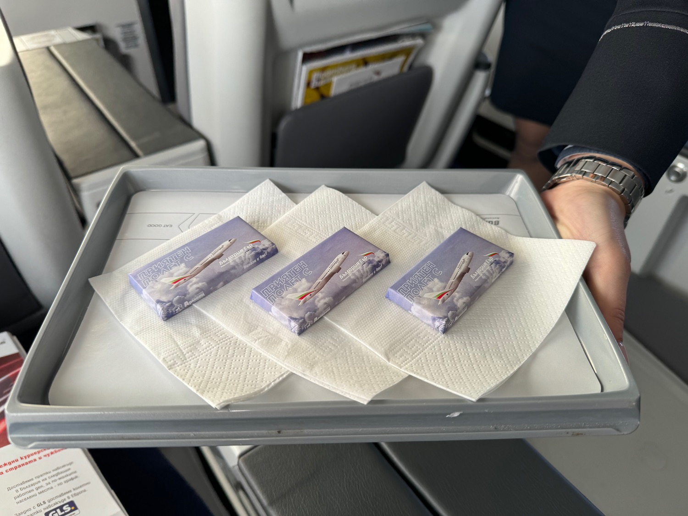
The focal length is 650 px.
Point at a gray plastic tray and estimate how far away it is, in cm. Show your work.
Position in the image: (305, 413)
Edge pixels: (35, 341), (618, 350)
Span in pixels = √((618 - 35)² + (350 - 341)²) = 583 px
Real span ≈ 29.4 cm
Depth = focal length · real span / span in pixels = 650 · 29.4 / 583 = 32.8 cm
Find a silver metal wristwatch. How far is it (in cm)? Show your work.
Position in the image: (604, 177)
Edge pixels: (560, 166), (644, 191)
Span in pixels = √((644 - 560)² + (191 - 166)²) = 88 px
Real span ≈ 6.6 cm
Depth = focal length · real span / span in pixels = 650 · 6.6 / 88 = 48.8 cm
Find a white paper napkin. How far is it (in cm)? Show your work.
Position in the image: (484, 321)
Edge pixels: (331, 311), (568, 298)
Span in pixels = √((568 - 331)² + (311 - 298)²) = 237 px
Real span ≈ 13.7 cm
Depth = focal length · real span / span in pixels = 650 · 13.7 / 237 = 37.6 cm
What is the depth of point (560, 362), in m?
0.360
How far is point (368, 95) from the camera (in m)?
0.611
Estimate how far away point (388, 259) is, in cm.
39.7
